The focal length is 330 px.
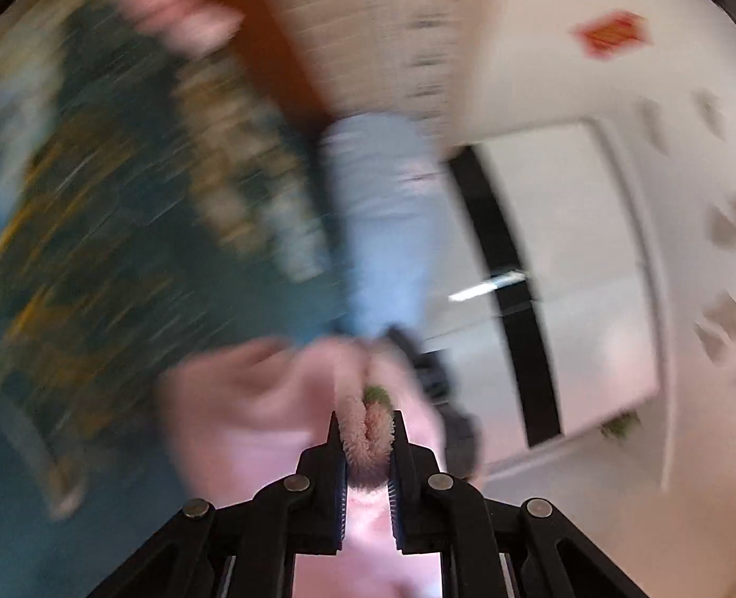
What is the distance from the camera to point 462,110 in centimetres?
105.9

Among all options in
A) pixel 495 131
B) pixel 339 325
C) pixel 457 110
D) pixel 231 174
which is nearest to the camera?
pixel 231 174

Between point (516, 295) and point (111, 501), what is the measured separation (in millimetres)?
2080

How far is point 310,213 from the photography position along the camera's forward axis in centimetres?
65.6

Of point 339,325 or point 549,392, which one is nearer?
point 339,325

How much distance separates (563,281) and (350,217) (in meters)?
1.657

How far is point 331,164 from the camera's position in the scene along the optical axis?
0.828 metres

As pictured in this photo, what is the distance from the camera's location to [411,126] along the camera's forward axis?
2.880 ft

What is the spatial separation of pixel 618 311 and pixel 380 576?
2.403 metres

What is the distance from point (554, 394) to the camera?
190.0cm

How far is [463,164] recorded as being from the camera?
1.857 meters

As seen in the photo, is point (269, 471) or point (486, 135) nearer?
point (269, 471)

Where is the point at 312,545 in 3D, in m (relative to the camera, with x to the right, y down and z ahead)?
(-0.013, 0.056, 0.059)

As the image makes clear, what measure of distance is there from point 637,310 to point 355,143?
2.235m

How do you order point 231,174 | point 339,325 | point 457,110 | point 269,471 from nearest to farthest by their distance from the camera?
point 269,471, point 231,174, point 339,325, point 457,110

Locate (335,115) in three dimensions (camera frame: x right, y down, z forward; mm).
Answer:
(-85, -514, 804)

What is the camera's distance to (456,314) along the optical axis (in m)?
1.945

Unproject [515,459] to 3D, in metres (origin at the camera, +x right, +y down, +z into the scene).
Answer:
(1.818, 1.891, 3.313)

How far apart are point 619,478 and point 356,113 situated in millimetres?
3763

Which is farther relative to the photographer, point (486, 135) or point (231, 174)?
point (486, 135)

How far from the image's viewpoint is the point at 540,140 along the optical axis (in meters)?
1.776

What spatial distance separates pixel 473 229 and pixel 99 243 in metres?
1.957

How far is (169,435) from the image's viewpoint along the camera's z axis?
141mm
